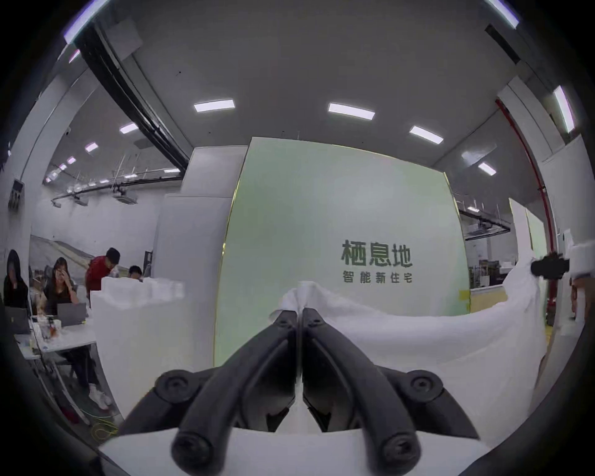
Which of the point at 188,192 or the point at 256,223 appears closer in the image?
the point at 256,223

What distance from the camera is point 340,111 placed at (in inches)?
141.75

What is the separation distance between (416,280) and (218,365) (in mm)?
802

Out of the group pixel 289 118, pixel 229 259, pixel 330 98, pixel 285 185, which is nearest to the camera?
pixel 229 259

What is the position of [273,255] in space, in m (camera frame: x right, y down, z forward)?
(-0.081, 0.056, 0.588)

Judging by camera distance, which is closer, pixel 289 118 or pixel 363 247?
pixel 363 247

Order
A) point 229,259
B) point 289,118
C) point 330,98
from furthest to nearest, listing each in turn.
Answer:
point 289,118 → point 330,98 → point 229,259

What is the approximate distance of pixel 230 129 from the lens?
4.391m

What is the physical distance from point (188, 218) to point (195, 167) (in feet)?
1.001

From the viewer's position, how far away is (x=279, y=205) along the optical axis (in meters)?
0.647

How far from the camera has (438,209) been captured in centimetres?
71.2

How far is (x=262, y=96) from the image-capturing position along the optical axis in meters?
3.347

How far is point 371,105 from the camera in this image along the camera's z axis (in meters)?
3.231

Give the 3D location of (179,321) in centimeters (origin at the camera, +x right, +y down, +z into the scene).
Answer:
(-34.5, 24.3, 40.4)

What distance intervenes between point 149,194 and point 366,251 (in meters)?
5.834

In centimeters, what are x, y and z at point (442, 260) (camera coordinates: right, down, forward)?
(66.4, 10.2, 62.6)

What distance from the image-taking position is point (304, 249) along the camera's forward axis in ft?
1.977

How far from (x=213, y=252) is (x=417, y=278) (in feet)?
2.755

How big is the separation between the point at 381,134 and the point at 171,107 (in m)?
6.094

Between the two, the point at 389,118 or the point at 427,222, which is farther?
the point at 389,118

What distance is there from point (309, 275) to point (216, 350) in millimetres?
412

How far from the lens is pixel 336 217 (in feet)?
2.134

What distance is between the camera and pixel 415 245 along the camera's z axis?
64.0 centimetres
